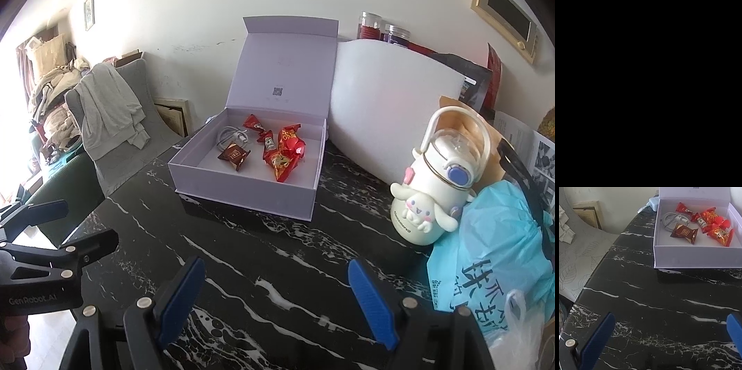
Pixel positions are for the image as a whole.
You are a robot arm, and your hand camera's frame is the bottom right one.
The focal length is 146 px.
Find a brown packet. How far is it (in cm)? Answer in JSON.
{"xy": [685, 233], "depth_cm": 34.6}
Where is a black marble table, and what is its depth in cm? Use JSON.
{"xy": [676, 307], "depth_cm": 24.6}
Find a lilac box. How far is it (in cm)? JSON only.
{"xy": [704, 250], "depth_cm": 26.4}
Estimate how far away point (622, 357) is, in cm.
18.6
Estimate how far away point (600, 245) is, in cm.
77.1
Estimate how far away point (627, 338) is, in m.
0.208
